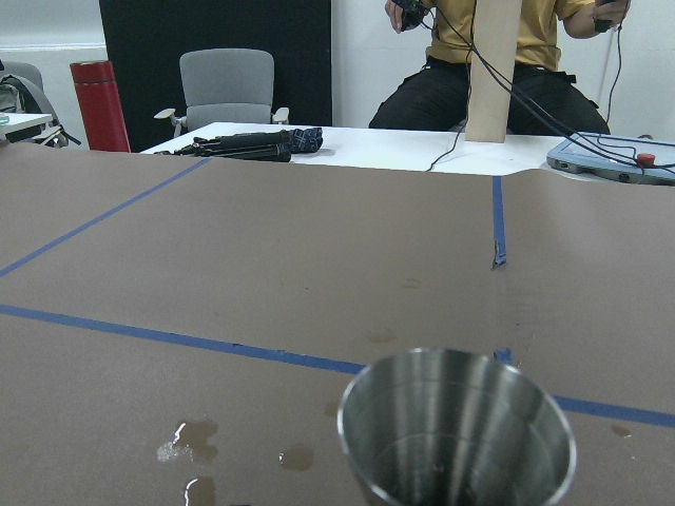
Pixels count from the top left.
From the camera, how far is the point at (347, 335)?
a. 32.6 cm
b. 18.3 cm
a
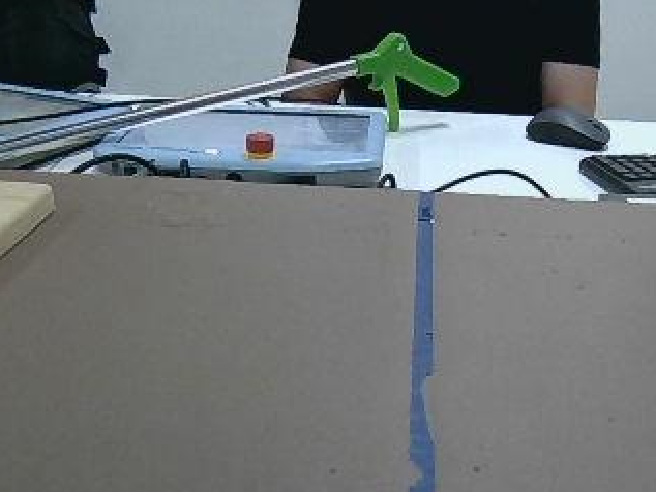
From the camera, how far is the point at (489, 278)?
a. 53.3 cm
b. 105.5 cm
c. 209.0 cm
a
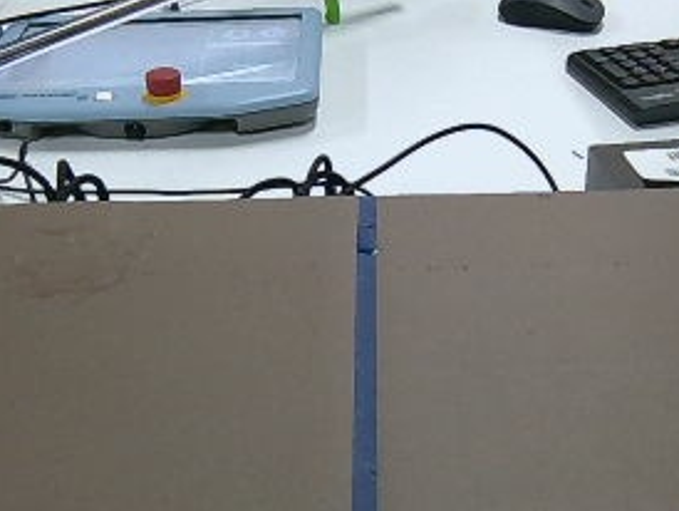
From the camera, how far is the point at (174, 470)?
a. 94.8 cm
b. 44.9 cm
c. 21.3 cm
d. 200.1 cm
b
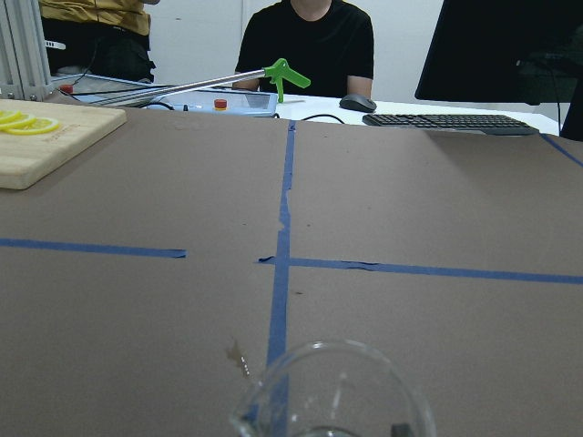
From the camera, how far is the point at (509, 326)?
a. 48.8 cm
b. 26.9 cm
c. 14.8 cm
b
